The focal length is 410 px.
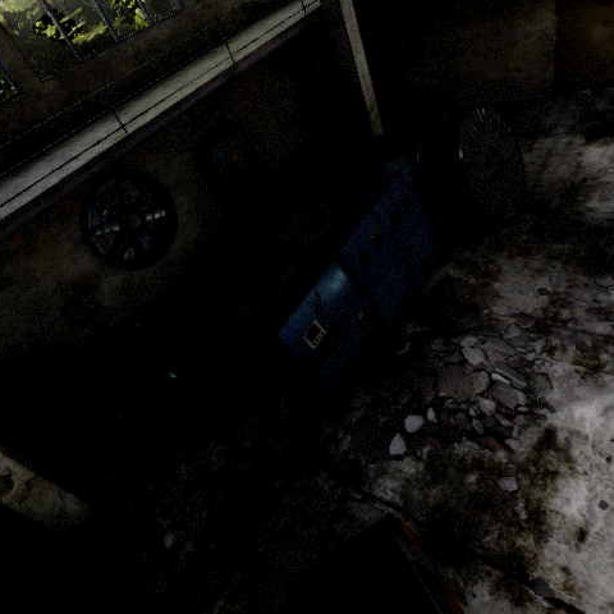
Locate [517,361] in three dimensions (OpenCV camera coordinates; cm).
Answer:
(292, 72, 582)

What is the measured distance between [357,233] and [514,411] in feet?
10.3

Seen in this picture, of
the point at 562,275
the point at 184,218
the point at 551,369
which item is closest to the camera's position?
the point at 551,369

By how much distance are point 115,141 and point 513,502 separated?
701cm

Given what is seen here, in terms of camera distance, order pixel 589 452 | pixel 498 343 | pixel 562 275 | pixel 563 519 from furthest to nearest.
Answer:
pixel 562 275
pixel 498 343
pixel 589 452
pixel 563 519

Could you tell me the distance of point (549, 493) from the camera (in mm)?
4709

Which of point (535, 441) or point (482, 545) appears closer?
point (482, 545)

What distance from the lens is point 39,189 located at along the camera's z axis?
17.7 ft

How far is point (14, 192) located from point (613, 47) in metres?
12.6

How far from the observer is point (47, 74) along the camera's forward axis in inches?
512

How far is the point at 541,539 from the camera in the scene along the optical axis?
447 cm

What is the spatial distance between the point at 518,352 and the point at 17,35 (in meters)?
16.0

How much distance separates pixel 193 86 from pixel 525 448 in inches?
291

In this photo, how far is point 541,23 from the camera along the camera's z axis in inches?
364

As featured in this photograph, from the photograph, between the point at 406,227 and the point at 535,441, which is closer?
the point at 535,441

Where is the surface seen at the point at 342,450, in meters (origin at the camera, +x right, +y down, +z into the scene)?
(0.48, 1.96, 5.84)

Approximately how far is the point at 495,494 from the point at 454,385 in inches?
50.1

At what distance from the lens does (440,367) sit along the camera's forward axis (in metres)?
5.65

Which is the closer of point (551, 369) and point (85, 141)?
point (551, 369)

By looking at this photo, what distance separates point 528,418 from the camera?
5.22 metres

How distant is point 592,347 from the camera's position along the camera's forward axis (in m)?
5.62

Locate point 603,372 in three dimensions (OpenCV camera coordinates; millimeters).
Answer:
(3755, 808, 5352)

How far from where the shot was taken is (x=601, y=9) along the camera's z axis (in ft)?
28.7
